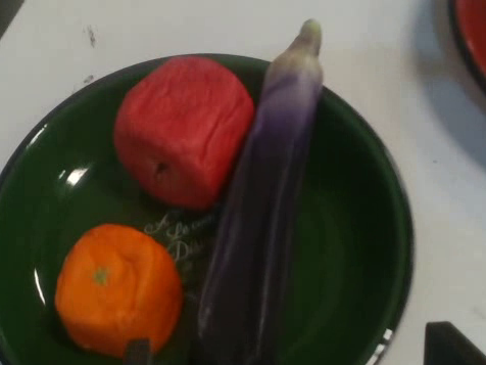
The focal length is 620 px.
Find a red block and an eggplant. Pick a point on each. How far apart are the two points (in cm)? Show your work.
Red block: pixel (184, 120), depth ≈ 30.7 cm
Eggplant: pixel (234, 348), depth ≈ 28.4 cm
Difference in the image plane ≈ 11.2 cm
Depth difference = 30.7 − 28.4 = 2.3 cm
Distance = √(difference in the image plane² + depth difference²) = √(11.2² + 2.3²) = 11.4 cm
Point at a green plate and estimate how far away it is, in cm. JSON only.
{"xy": [63, 184], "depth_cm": 36.5}
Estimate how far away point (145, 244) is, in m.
0.30
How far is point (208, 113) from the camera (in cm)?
30.9
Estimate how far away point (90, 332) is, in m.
0.29
